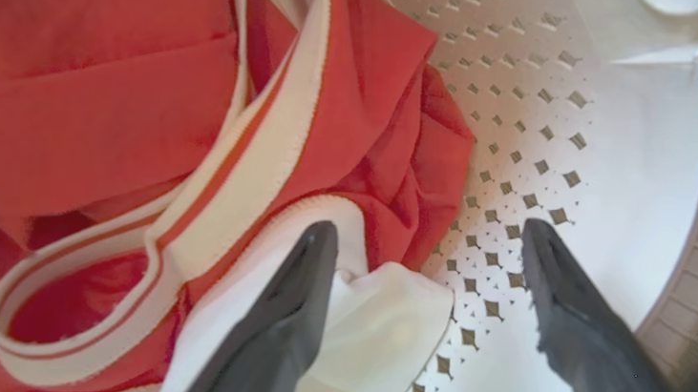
Q: Estimate the distance from the camera to the clothing at (85, 92).
A: 132 mm.
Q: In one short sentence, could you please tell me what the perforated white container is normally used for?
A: It is normally used for holding laundry.
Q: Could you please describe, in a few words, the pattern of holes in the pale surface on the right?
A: Rows of diamond-shaped holes
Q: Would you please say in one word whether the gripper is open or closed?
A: Open
Q: Guess how far the spot at (600, 159) is from the lens.
A: 123 mm.
Q: Which of these is closer to the viewer: pixel (74, 230) or pixel (431, 194)?
A: Pixel (74, 230).
